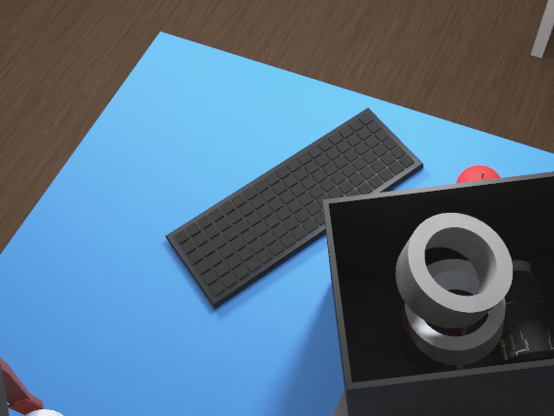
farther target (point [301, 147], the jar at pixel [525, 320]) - Point [301, 147].
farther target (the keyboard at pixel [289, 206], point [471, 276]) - The keyboard at pixel [289, 206].
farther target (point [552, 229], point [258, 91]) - Point [258, 91].
